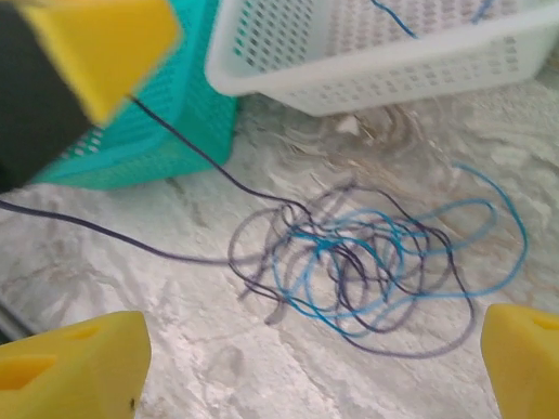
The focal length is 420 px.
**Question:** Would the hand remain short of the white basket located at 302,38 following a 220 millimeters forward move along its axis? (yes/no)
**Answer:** Yes.

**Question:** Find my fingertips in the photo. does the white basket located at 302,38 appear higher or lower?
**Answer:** Higher.

